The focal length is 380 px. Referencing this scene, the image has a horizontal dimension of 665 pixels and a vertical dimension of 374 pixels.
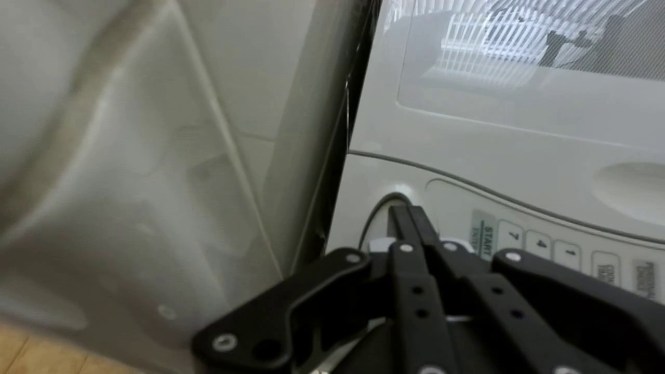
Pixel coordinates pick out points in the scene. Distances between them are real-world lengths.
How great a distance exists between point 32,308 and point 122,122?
0.091ft

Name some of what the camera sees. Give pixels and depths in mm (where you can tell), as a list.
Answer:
- shallow hollow (634, 190): 179 mm
- button (381, 223)

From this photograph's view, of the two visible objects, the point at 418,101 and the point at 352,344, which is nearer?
the point at 352,344

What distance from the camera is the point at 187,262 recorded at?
8.4 centimetres

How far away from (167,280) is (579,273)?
0.111 meters

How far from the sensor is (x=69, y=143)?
0.048 metres

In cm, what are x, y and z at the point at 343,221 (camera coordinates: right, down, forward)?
(0.4, 1.5, 18.0)

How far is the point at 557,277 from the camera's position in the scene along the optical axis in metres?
0.109

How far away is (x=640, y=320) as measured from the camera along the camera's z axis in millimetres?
92

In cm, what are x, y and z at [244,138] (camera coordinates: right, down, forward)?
(-2.5, -1.4, 10.6)

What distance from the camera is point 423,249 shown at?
0.421ft

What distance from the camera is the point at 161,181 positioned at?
0.069 meters

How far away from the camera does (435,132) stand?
197 mm

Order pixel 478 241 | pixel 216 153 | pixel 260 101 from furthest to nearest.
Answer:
1. pixel 478 241
2. pixel 260 101
3. pixel 216 153

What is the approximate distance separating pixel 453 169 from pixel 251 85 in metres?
0.117

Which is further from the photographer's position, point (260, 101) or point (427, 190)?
point (427, 190)

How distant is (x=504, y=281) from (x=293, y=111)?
0.315 ft

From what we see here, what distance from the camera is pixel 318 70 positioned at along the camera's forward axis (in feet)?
0.592
